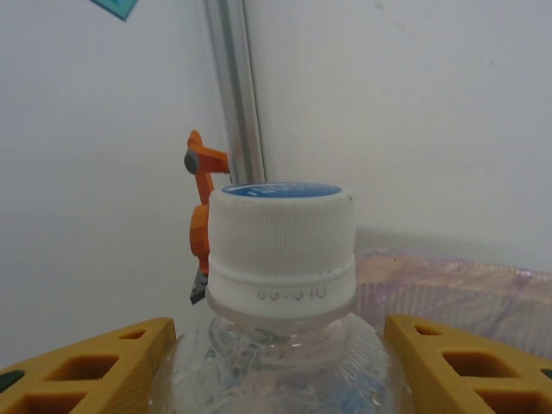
point (520, 166) camera depth (inches):
15.3
depth to point (405, 149) (inches):
16.4
point (151, 179) camera distance (inches):
10.3
camera-to-point (292, 159) distance (inches):
18.5
farther from viewpoint point (116, 98) vs point (177, 134):
point (177, 134)
point (479, 271) distance to camera (inches):
8.8
